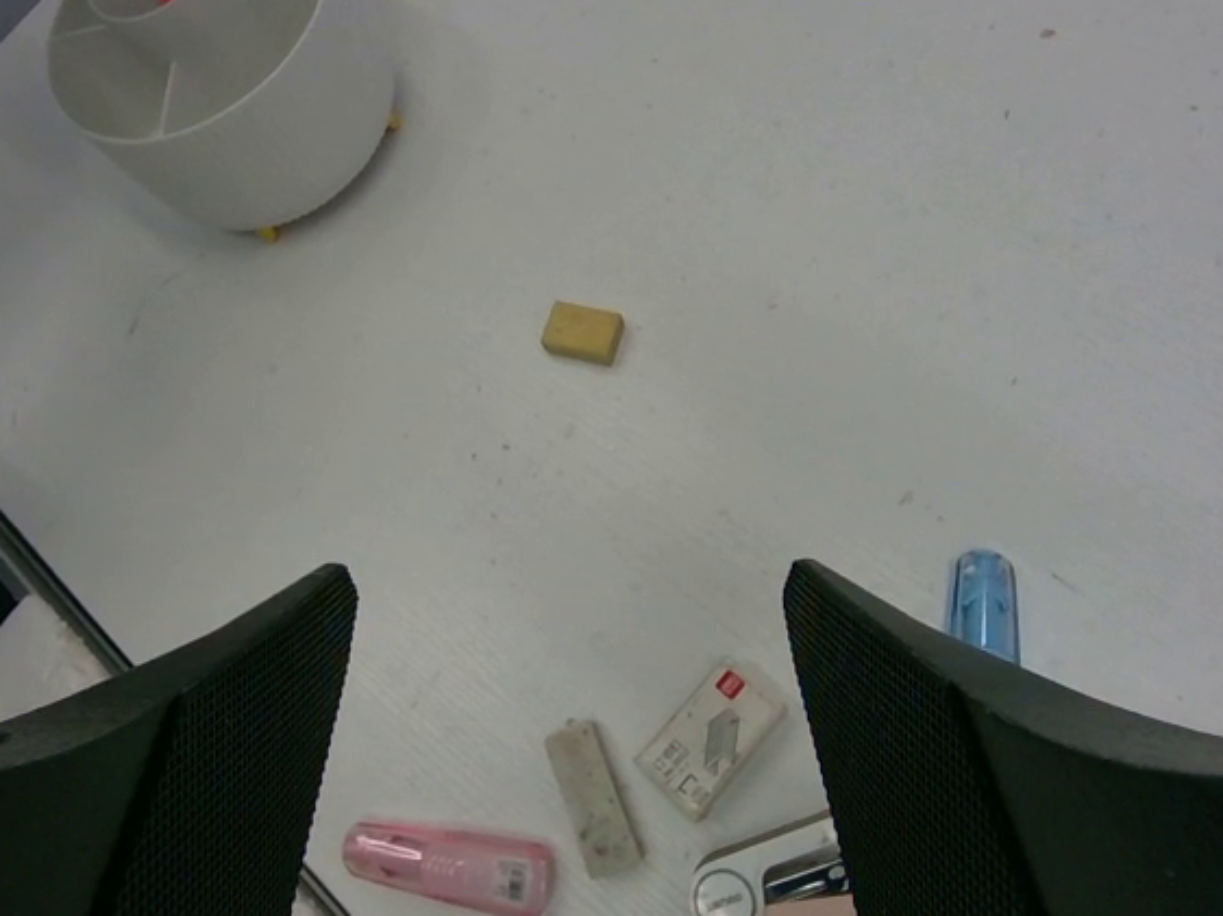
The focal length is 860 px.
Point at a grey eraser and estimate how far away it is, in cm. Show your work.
Position in the image: (610, 847)
Edges: (568, 723), (617, 872)
Size in pixels = sqrt((617 - 568)**2 + (872 - 723)**2) = 157 px
Real size ~ 5.6 cm
Depth = focal length * real size / size in pixels = 860 * 5.6 / 157 = 30.7 cm
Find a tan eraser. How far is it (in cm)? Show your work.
Position in the image: (582, 331)
Edges: (547, 325), (619, 340)
Size in pixels = sqrt((619 - 547)**2 + (340 - 325)**2) = 74 px
Real size ~ 3.4 cm
Depth = focal length * real size / size in pixels = 860 * 3.4 / 74 = 39.5 cm
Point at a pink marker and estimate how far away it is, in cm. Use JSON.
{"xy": [464, 869], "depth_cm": 32.4}
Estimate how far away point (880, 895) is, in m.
0.102
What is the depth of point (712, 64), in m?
0.426
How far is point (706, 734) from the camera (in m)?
0.314
